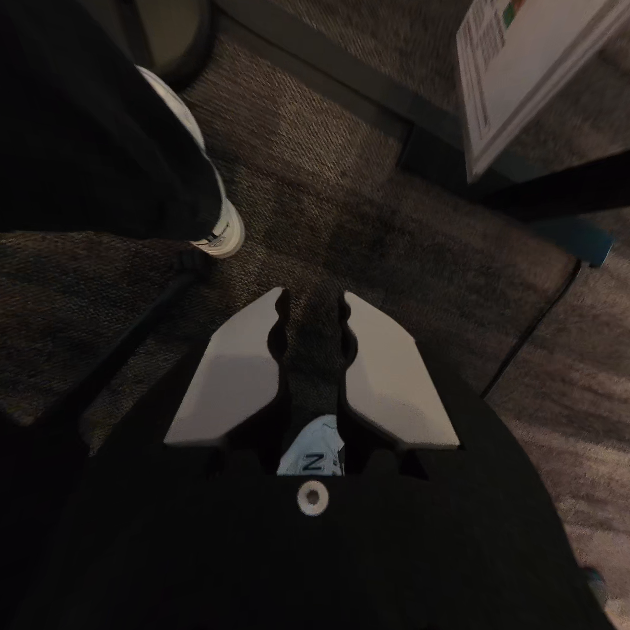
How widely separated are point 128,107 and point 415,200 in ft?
1.681

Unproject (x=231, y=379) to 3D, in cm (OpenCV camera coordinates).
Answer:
(-2.4, 1.9, 7.7)

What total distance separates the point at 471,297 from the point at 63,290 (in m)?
0.837

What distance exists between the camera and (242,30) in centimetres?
45.1

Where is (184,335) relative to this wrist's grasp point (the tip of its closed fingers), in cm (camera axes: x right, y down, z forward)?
(-26.1, 5.2, 38.8)

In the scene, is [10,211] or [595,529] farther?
[595,529]

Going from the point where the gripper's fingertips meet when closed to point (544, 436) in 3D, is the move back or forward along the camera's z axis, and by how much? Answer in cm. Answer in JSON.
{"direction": "forward", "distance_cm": 61.0}

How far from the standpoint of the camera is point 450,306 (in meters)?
0.621

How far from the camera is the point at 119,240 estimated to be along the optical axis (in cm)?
47.8

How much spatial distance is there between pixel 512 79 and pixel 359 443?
1.226ft

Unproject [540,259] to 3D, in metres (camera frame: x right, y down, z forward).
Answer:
(0.545, -0.134, 0.639)

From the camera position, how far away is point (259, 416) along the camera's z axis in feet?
0.219

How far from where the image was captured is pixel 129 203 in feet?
0.752

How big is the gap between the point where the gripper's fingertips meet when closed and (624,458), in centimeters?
127.9

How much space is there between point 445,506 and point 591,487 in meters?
1.257

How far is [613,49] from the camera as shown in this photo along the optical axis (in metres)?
0.574

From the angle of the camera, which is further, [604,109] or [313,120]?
[604,109]

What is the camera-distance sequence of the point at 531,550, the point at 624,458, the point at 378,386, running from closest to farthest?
the point at 531,550 < the point at 378,386 < the point at 624,458

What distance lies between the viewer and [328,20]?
0.471 meters

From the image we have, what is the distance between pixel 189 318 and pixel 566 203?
2.369 ft

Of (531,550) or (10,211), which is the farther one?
(10,211)

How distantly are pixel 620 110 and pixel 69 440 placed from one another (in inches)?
45.87

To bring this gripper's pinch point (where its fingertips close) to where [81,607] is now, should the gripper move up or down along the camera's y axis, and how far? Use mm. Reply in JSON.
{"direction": "down", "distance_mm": 51}

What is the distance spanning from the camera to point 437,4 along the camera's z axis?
0.496 metres

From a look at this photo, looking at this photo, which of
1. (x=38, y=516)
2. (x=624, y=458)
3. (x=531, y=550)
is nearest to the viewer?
(x=531, y=550)

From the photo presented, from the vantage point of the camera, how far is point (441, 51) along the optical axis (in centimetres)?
51.3

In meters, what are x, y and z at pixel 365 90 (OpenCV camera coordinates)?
(0.095, -0.424, 0.500)
